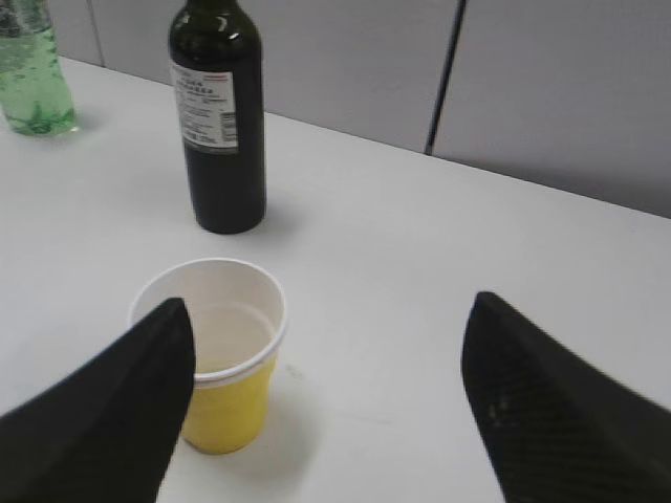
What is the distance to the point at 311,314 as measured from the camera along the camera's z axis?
0.34 m

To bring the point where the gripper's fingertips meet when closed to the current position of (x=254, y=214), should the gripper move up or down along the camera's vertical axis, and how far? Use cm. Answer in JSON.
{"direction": "up", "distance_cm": 4.0}

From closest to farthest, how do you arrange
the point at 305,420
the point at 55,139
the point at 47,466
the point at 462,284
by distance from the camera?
1. the point at 47,466
2. the point at 305,420
3. the point at 462,284
4. the point at 55,139

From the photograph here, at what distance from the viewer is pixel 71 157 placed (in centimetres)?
46.4

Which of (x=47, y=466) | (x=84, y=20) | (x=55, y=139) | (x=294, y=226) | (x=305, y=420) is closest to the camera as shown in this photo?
(x=47, y=466)

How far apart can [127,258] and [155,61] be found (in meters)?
0.30

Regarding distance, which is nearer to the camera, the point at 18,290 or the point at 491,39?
the point at 18,290

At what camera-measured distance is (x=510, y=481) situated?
0.334ft

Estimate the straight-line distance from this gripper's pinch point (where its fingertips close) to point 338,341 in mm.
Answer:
212

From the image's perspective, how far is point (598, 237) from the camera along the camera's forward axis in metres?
0.43

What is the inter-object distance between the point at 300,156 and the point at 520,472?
42.1 cm

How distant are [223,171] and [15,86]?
233 millimetres

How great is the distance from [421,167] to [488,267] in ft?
0.47

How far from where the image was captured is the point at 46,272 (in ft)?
1.17

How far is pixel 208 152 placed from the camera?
13.88 inches

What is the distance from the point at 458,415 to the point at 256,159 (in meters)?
0.22

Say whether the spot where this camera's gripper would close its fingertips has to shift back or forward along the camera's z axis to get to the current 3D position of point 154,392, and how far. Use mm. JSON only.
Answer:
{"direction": "back", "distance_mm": 27}

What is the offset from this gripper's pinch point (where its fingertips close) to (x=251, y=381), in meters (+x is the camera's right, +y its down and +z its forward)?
(-0.037, 0.040, 0.104)

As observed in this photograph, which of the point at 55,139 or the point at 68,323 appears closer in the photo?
the point at 68,323

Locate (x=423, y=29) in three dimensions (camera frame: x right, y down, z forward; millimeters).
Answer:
(76, -180, 459)

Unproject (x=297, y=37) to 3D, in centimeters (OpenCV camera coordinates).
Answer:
(-3.9, -19.0, 50.2)

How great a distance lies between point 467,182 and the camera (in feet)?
1.58

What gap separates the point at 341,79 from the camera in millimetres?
512

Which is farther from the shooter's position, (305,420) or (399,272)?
(399,272)

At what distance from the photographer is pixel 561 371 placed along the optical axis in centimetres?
8.8

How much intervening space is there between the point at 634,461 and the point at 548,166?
18.70 inches

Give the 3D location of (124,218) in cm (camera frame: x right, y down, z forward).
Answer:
(-16.7, -1.1, 40.5)
